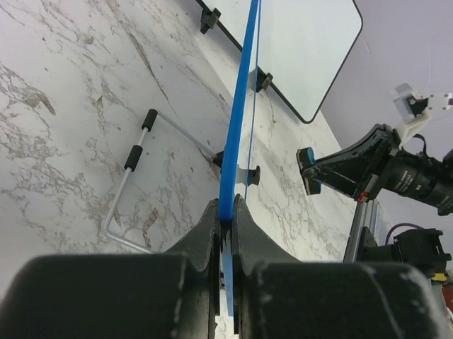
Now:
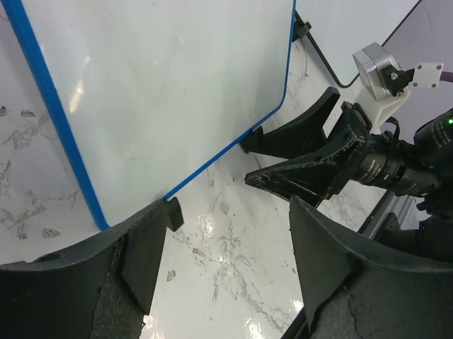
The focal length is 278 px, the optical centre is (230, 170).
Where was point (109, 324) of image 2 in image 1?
on the gripper
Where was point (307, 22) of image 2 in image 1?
[268, 74]
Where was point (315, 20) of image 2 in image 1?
[275, 69]
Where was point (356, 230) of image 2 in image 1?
[342, 258]
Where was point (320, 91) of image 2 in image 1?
[288, 132]
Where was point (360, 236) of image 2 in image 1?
on the gripper
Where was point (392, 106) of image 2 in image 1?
moved
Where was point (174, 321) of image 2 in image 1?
out of view
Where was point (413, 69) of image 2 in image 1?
moved
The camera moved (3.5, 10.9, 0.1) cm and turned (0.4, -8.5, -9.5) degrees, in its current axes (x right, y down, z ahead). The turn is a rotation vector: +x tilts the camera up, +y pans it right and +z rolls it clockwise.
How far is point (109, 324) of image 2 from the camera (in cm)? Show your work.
Match in image 1: it moves with the camera, so can't triangulate
Estimated depth ≈ 8.0 cm
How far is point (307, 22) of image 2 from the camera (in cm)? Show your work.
Match in image 1: (268, 74)
Lens distortion: small
Without the rotation = (268, 74) rotated by (-0.4, 8.5, 9.5) degrees = (327, 84)
Disparity in y = 84 - 22 = 62 px
Pixels from centre = 84 - 170 = -86 px
Depth = (focal length × move down - pixels from centre × move ahead) / disparity = (278 × 10.9 - (-86) × 0.1) / 62 = (3030.2 - (-8.6)) / 62 = 3038.8 / 62 = 49.0 cm
